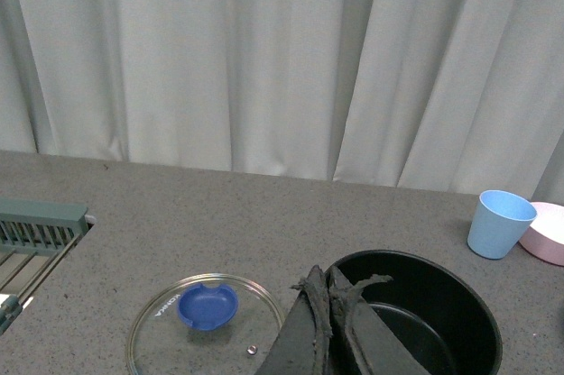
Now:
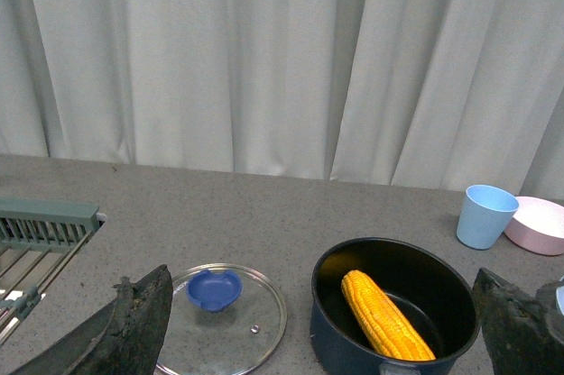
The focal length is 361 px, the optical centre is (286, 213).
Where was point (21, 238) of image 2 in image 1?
[5, 240]
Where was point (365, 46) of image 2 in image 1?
[373, 39]
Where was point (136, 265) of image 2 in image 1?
[125, 274]
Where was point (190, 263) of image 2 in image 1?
[184, 272]
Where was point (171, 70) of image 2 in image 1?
[166, 63]
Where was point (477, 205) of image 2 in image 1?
[492, 213]
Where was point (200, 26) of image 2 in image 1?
[197, 16]
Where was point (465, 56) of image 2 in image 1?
[481, 51]
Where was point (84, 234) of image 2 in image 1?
[72, 237]
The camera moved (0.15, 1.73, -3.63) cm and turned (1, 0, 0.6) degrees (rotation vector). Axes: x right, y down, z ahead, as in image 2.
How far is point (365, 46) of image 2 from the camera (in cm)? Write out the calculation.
Same point in image 1: (373, 39)
Lens distortion: small
Without the rotation = (373, 39) rotated by (-1, 0, -0.6) degrees = (371, 46)
Parallax in x = 371 − 365 = 6 px, too small to triangulate
Depth ≈ 57.7 cm
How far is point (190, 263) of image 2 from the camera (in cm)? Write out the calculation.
Same point in image 1: (184, 272)
Lens distortion: small
Without the rotation = (184, 272) rotated by (-1, 0, -0.6) degrees = (184, 280)
Parallax in y = 280 − 263 = 17 px
Pixels from centre = 280 − 213 = 67 px
Depth = (focal length × move down − pixels from centre × move ahead) ÷ parallax = (361 × 1.73 − 67 × (-3.63)) ÷ 17 = (624.53 − (-243.21)) ÷ 17 = 867.74 ÷ 17 = 51.0 cm
